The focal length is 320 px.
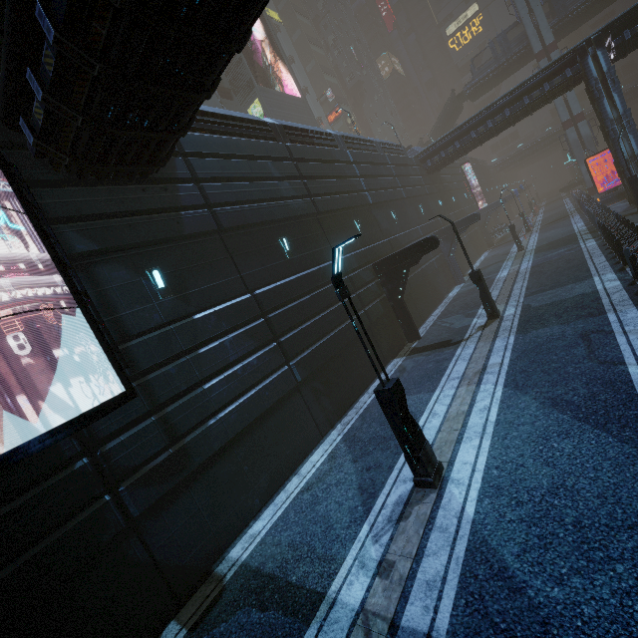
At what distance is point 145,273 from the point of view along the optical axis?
884 centimetres

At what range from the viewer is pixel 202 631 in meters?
6.31

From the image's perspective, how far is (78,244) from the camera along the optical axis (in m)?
7.68

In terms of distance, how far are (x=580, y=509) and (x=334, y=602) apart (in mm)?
4408

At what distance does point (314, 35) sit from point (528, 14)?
40.6 m

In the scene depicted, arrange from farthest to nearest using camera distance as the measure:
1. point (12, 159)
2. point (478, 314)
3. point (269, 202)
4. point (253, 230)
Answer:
point (478, 314), point (269, 202), point (253, 230), point (12, 159)

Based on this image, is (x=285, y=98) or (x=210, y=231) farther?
(x=285, y=98)

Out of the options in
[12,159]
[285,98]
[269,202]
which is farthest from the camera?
[285,98]

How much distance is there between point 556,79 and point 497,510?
30.6 meters

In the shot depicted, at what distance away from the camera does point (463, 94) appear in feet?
154

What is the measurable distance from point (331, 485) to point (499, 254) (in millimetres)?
31347

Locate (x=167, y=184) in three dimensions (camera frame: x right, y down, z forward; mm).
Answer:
(-4734, -4203, 10000)

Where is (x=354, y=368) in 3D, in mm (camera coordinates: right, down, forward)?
(1586, 2212, 14297)

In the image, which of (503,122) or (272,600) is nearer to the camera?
(272,600)

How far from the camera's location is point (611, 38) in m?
21.2

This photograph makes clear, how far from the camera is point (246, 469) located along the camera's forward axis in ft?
30.6

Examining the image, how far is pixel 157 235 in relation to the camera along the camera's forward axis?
918 cm

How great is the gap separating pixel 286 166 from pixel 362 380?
10.4 meters

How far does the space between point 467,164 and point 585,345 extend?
151 ft

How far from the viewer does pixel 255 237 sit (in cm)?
1226

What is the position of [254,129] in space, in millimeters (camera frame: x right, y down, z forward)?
(-2968, -8767, 14727)

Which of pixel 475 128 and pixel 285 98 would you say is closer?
pixel 475 128

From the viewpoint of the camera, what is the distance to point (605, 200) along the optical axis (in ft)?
97.2
